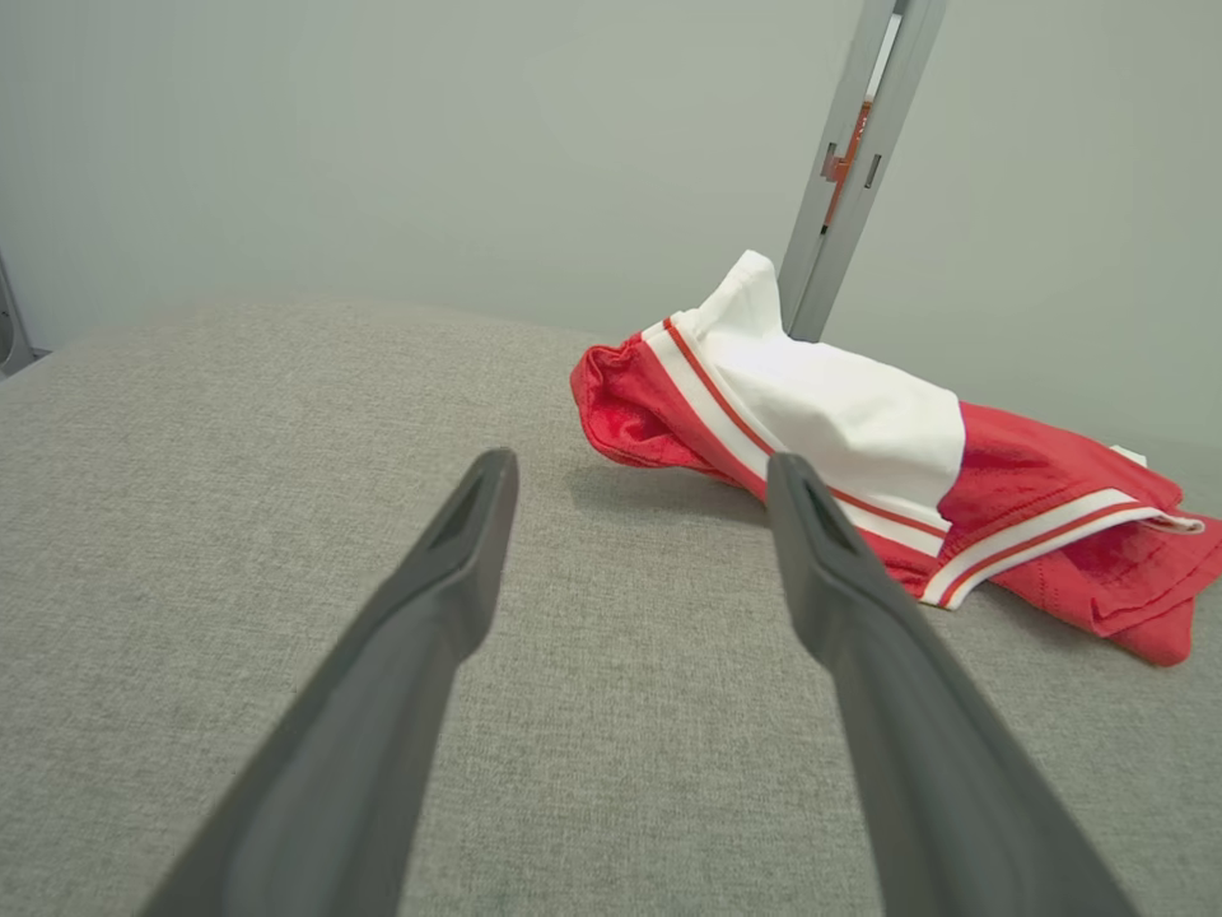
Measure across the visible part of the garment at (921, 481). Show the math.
Physical size ≈ 27.6 cm
Endpoints: (640, 333), (1191, 624)
Size in the image = √((1191 - 640)² + (624 - 333)²) = 623 px
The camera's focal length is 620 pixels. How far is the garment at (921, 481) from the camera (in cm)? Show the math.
Depth = focal length · physical size / size in the image = 620 · 27.6 / 623 = 27.5 cm
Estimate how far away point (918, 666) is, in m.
0.067
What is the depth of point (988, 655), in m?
0.245
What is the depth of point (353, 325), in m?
0.402
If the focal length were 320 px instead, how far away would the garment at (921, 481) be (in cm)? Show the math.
Depth = focal length · physical size / size in the image = 320 · 27.6 / 623 = 14.2 cm
